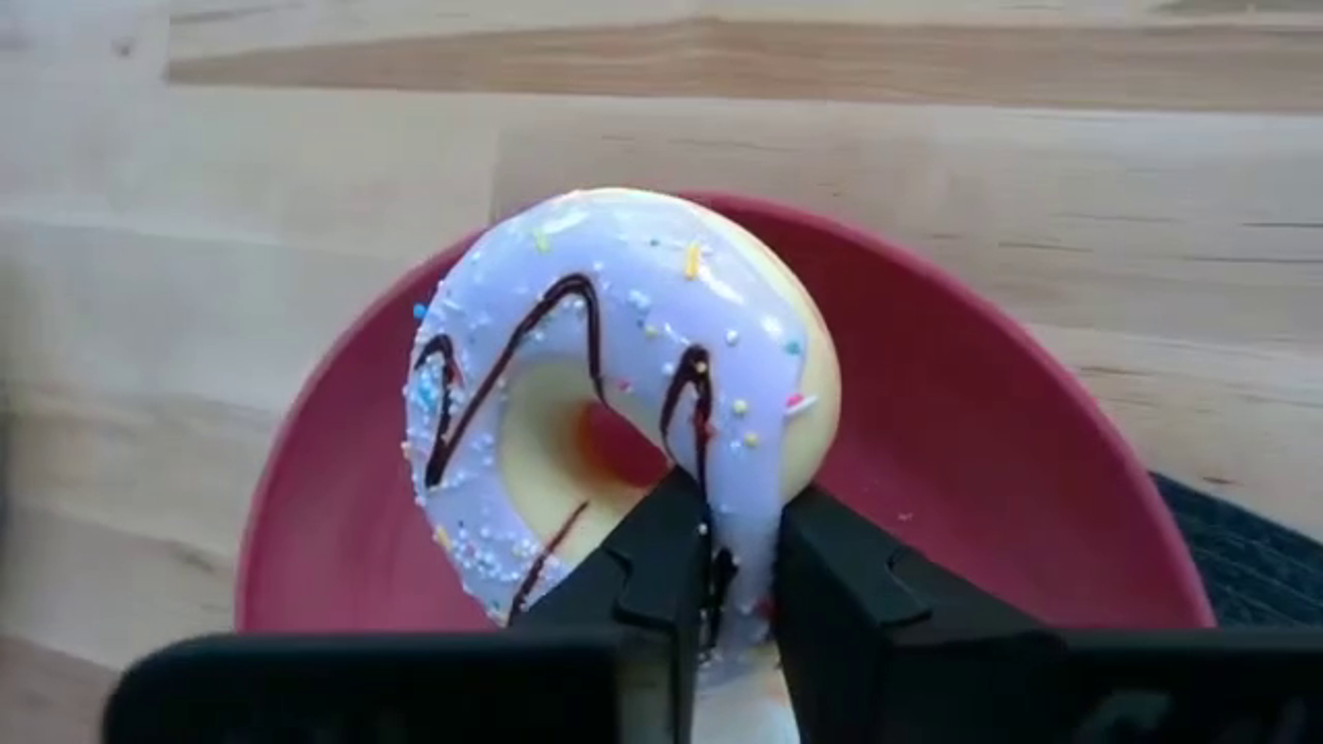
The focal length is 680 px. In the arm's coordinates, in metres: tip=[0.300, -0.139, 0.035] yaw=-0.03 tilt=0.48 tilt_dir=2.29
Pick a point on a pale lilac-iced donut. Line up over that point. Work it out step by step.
Pale lilac-iced donut: at (600, 393)
Spot straight below the gripper: (735, 488)
Offset right in the image ≈ -0.016 m
Offset up in the image ≈ 0.016 m
Image right, in the arm's axes = (cos(yaw), sin(yaw)) = (cos(-0.03), sin(-0.03)) = (1.000, -0.030)
Image up, in the arm's axes = (-sin(yaw), cos(yaw)) = (0.030, 1.000)
Move = offset right × image right + offset up × image up = -0.016 × (1.000, -0.030) + 0.016 × (0.030, 1.000) = (-0.016, 0.016) m
Target = tip + move = (0.300, -0.139) + (-0.016, 0.016) = (0.284, -0.123) m
Length of the move = √((-0.016)² + 0.016²) = 0.023 m
Lined up to begin with (within 0.02 m)? 0.023 ≥ 0.02, so no
